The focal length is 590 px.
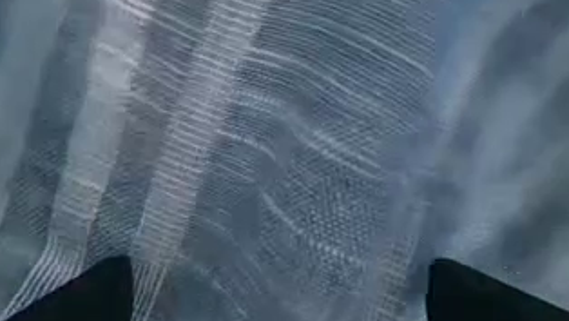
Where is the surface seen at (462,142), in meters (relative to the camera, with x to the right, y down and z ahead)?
(0.036, -0.004, 0.123)

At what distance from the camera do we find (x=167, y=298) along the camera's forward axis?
0.12 metres

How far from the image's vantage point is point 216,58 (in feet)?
0.37

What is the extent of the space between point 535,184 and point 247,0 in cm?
7.0

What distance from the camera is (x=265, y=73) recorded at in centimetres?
11.4

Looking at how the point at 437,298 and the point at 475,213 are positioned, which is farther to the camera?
the point at 475,213

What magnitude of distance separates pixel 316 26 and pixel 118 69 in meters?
0.04

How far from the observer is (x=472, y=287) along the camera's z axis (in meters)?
0.09

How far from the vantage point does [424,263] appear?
0.13 metres

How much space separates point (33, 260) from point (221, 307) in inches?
1.62

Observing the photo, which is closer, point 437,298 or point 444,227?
point 437,298

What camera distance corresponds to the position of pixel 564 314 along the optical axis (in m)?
0.08

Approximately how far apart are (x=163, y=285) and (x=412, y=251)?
53 mm

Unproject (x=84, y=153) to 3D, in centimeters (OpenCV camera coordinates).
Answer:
(-4.0, -0.1, 11.5)

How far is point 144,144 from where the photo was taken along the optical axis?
11.6 centimetres

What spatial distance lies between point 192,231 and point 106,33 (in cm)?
4.3

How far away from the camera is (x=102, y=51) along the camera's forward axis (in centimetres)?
11.3

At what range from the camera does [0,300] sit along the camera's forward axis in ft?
0.39

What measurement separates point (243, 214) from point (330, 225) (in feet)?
0.06

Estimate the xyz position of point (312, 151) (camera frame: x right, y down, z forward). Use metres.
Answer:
(0.005, -0.002, 0.117)
